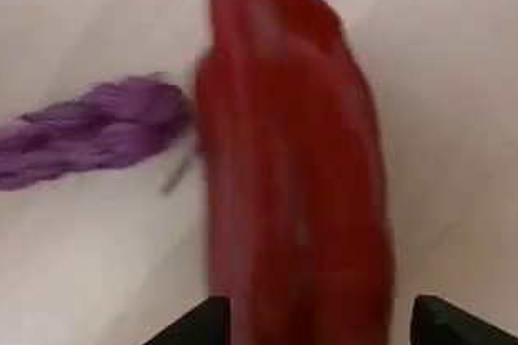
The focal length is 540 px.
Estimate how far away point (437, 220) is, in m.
0.132
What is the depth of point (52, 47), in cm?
12.3
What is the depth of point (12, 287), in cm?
13.3
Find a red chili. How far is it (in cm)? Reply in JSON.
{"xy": [288, 134], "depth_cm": 9.8}
